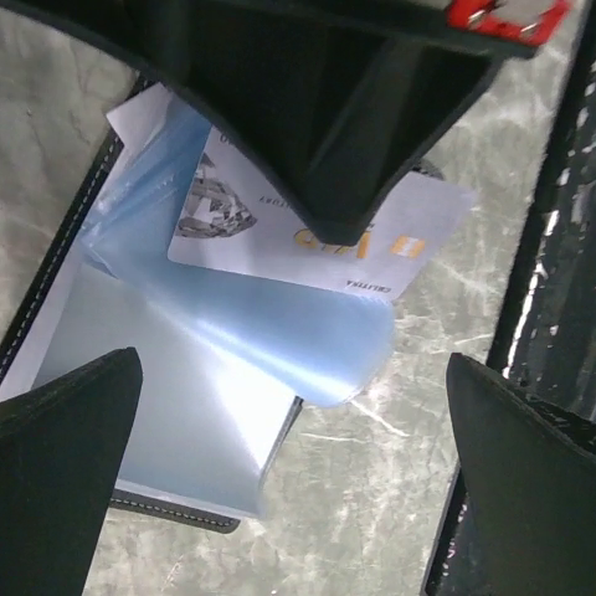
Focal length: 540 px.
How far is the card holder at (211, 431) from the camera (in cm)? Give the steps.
Physical span ~ 10.5 cm
Opposite edges: (33, 279), (298, 413)
Span in pixels = sqrt((298 - 33)**2 + (413 - 279)**2) = 297 px
Depth = focal length * physical span / span in pixels = 540 * 10.5 / 297 = 19.1 cm
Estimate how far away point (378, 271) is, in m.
0.19
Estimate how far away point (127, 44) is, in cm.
9.3
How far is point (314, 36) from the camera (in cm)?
10.7
